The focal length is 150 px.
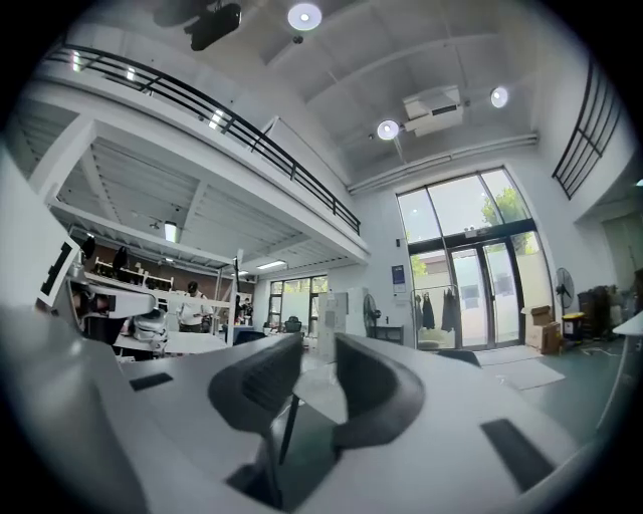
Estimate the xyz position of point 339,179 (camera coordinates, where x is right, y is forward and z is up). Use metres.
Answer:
(0.633, 4.353, 2.520)

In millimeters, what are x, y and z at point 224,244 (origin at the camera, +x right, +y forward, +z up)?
(-2466, 3604, 419)

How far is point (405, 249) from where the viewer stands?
3539 millimetres

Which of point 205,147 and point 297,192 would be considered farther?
point 297,192

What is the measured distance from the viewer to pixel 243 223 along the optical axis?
105.14 inches

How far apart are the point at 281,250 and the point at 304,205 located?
4.720 ft

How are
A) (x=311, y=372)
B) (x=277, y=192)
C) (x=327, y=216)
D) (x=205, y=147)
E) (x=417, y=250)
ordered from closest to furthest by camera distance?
(x=311, y=372), (x=205, y=147), (x=277, y=192), (x=327, y=216), (x=417, y=250)

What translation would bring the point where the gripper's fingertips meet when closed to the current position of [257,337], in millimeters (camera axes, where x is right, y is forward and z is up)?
(-642, 1348, -774)

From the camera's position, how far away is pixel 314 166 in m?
3.45

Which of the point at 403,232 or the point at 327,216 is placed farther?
the point at 403,232

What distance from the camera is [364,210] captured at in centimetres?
458.6

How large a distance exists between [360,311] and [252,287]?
4.97 meters

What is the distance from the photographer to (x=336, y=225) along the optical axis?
276.6cm

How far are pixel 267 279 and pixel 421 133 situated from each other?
7.46m

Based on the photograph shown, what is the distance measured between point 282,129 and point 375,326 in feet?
15.06

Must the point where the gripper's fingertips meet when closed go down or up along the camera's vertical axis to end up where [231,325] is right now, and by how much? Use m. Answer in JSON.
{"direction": "down", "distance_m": 0.564}

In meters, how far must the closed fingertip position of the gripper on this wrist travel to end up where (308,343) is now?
4.99

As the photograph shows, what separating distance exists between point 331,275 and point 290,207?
10.048 ft

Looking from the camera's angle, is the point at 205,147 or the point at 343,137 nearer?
the point at 205,147

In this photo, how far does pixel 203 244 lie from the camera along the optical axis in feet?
11.81

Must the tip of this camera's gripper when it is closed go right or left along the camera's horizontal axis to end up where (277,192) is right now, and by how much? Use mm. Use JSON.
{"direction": "left", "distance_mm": 533}

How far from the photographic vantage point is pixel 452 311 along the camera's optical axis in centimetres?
244.7

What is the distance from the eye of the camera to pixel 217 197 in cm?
191.4

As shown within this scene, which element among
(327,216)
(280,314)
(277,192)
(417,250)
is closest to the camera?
(277,192)

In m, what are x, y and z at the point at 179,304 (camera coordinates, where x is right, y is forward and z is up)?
(-2.428, 2.039, -0.774)

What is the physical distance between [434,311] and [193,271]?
7.71 m

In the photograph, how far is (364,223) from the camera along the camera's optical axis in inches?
175.82
